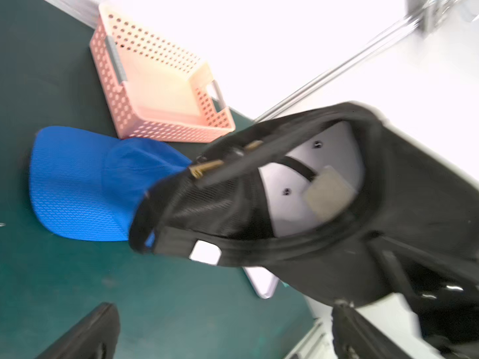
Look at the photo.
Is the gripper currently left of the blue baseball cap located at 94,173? No.
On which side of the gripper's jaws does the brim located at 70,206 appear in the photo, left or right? Left.
